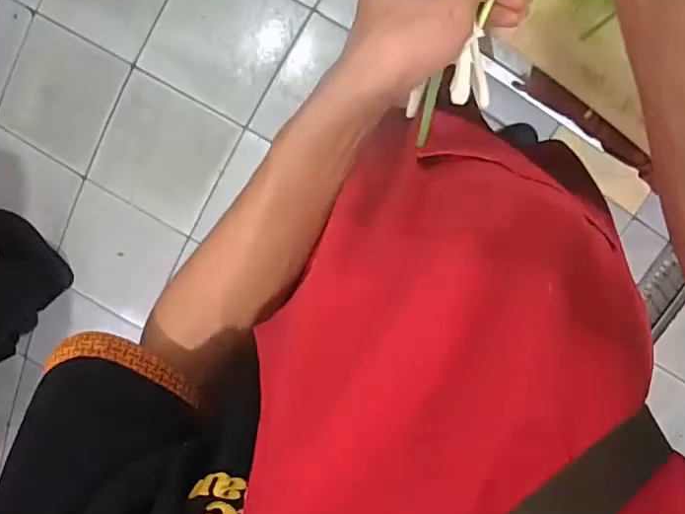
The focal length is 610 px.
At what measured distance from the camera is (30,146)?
136.5 cm

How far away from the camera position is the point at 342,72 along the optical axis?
32.3 cm

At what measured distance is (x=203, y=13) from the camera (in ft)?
4.023

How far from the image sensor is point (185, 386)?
348 millimetres
